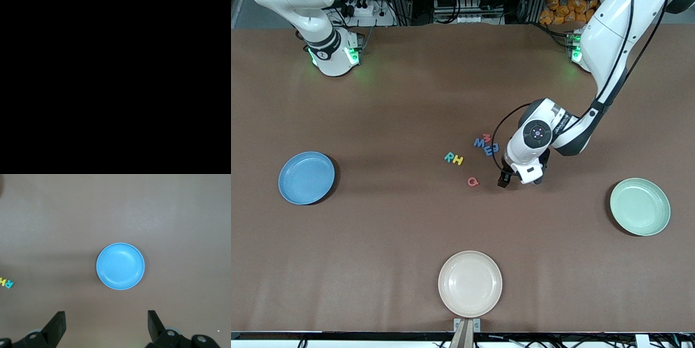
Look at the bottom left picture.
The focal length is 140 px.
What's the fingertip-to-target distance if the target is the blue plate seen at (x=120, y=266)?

42.9 cm.

